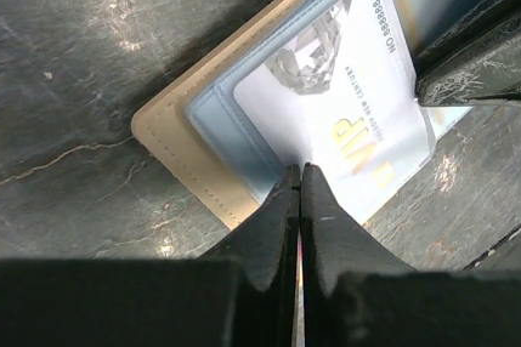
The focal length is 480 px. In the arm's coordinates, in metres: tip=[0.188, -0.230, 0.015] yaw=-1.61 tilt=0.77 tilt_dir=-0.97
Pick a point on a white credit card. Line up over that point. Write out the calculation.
White credit card: at (329, 102)
Where the gripper would land: (280, 165)
Gap right in the image ≈ 0.011 m
Gap up in the image ≈ 0.023 m
Image right, in the arm's axes = (cos(yaw), sin(yaw)) = (cos(-1.61), sin(-1.61)) = (-0.039, -0.999)
Image up, in the arm's axes = (-sin(yaw), cos(yaw)) = (0.999, -0.039)
Move = gap right × image right + gap up × image up = 0.011 × (-0.039, -0.999) + 0.023 × (0.999, -0.039) = (0.023, -0.012) m
New position = tip + move = (0.188, -0.230) + (0.023, -0.012) = (0.211, -0.242) m
Distance to move = √(0.023² + (-0.012)²) = 0.026 m
Lined up before the move (within 0.02 m)? 0.026 ≥ 0.02, so no
